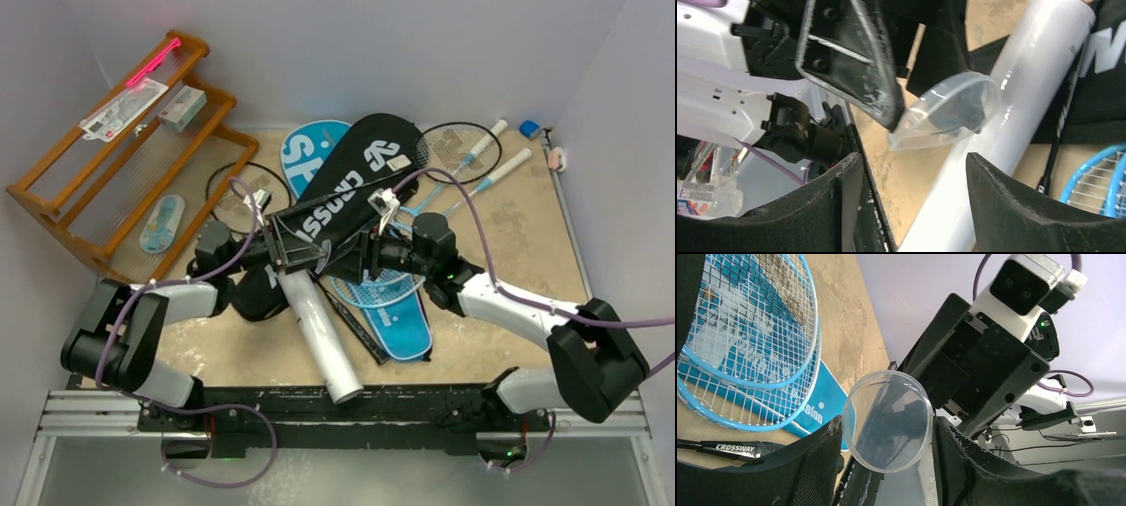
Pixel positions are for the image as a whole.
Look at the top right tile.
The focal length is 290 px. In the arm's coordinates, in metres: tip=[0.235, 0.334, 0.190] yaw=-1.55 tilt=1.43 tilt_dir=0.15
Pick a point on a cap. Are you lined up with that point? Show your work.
Cap: pixel (942, 110)
Spot straight below the gripper: (914, 157)
Error right in the image ≈ 0.030 m
Error up in the image ≈ 0.009 m
Image right, in the arm's axes = (cos(yaw), sin(yaw)) = (cos(-1.55), sin(-1.55)) = (0.021, -1.000)
Image up, in the arm's axes = (-sin(yaw), cos(yaw)) = (1.000, 0.021)
Move = error right × image right + error up × image up = 0.030 × (0.021, -1.000) + 0.009 × (1.000, 0.021) = (0.010, -0.030) m
New position = tip + move = (0.235, 0.334) + (0.010, -0.030) = (0.245, 0.304) m
Length of the move = √(0.010² + (-0.030)²) = 0.032 m
Lined up (within 0.02 m)? 0.032 ≥ 0.02, so no
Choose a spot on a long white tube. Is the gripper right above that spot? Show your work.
Long white tube: pixel (1002, 130)
Spot straight below the gripper: (914, 157)
Error right in the image ≈ -0.001 m
Error up in the image ≈ 0.062 m
Image right, in the arm's axes = (cos(yaw), sin(yaw)) = (cos(-1.55), sin(-1.55)) = (0.021, -1.000)
Image up, in the arm's axes = (-sin(yaw), cos(yaw)) = (1.000, 0.021)
Move = error right × image right + error up × image up = -0.001 × (0.021, -1.000) + 0.062 × (1.000, 0.021) = (0.062, 0.002) m
New position = tip + move = (0.235, 0.334) + (0.062, 0.002) = (0.297, 0.336) m
Length of the move = √(0.062² + 0.002²) = 0.062 m
Lined up (within 0.02 m)? 0.062 ≥ 0.02, so no
